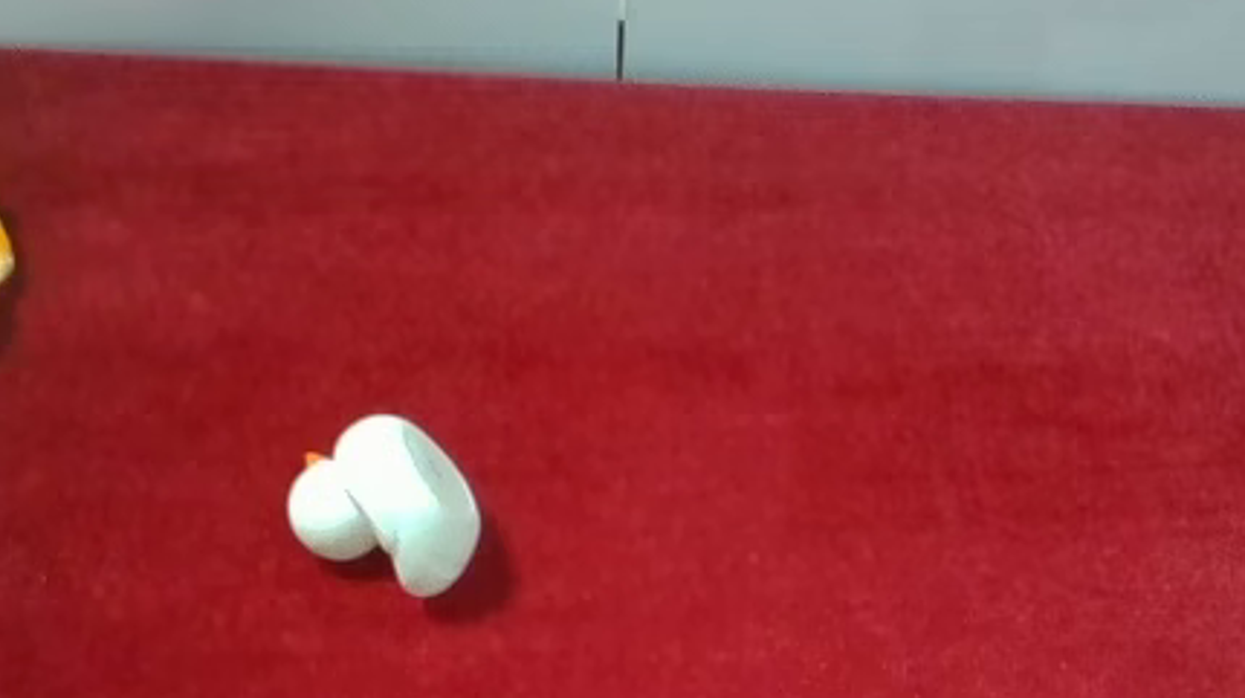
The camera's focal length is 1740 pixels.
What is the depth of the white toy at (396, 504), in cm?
49.6
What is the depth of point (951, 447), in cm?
54.6
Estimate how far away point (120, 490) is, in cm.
50.6
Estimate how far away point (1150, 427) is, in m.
0.559
